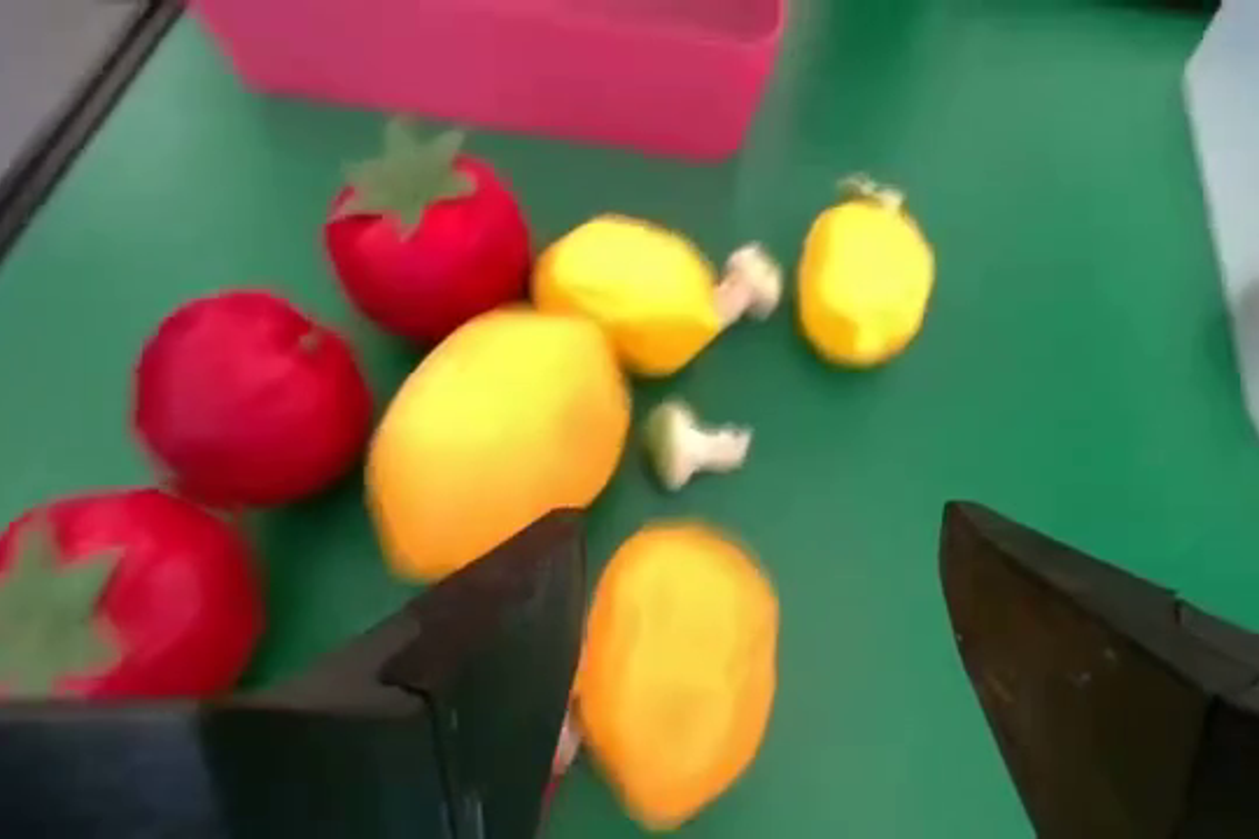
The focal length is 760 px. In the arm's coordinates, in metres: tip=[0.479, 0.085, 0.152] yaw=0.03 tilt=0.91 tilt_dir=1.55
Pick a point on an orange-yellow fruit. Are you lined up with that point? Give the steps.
Orange-yellow fruit: pixel (677, 665)
Going straight down, the gripper lands at: (695, 700)
Gap right in the picture ≈ -0.005 m
Gap up in the picture ≈ 0.008 m
Picture right, in the arm's axes = (cos(yaw), sin(yaw)) = (cos(0.03), sin(0.03)) = (1.000, 0.030)
Picture up, in the arm's axes = (-sin(yaw), cos(yaw)) = (-0.030, 1.000)
Move = gap right × picture right + gap up × picture up = -0.005 × (1.000, 0.030) + 0.008 × (-0.030, 1.000) = (-0.005, 0.008) m
New position = tip + move = (0.479, 0.085) + (-0.005, 0.008) = (0.474, 0.093) m
Distance to move = √((-0.005)² + 0.008²) = 0.009 m
Lined up (within 0.02 m)? 0.009 < 0.02, so yes
